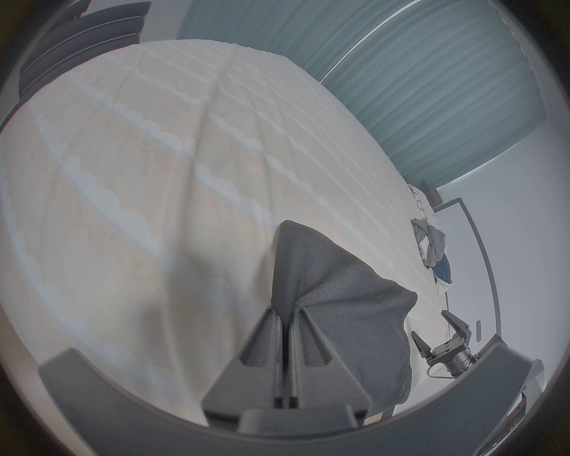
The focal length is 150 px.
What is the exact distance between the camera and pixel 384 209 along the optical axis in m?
0.37

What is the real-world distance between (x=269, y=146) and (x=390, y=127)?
157.5 centimetres

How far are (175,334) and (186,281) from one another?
34mm

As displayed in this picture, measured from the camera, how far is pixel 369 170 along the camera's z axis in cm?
42.9

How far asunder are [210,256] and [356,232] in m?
0.21

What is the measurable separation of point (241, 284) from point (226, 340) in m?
0.04

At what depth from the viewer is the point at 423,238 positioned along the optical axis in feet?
1.73

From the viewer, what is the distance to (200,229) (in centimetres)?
10.5

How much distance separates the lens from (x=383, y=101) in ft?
3.06

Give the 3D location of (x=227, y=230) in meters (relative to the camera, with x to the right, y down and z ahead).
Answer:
(-0.044, 0.002, 0.117)

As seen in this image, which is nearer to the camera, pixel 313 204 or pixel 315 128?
pixel 313 204

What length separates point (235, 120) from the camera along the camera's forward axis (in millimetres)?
168

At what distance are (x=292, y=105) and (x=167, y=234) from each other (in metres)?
0.36

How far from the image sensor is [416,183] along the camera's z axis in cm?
143.3

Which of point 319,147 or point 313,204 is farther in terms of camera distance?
point 319,147

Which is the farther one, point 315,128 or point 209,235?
point 315,128

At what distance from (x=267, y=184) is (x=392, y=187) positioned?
0.67 m

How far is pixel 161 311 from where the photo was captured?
7.1 cm

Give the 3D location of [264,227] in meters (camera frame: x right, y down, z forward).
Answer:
(-0.017, -0.001, 0.138)

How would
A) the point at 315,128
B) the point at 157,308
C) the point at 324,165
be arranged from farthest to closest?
the point at 315,128 > the point at 324,165 > the point at 157,308

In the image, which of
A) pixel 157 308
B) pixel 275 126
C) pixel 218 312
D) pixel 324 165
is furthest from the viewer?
pixel 324 165

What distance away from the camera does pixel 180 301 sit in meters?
0.08

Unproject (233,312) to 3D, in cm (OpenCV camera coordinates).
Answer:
(-3.5, 5.8, 9.6)
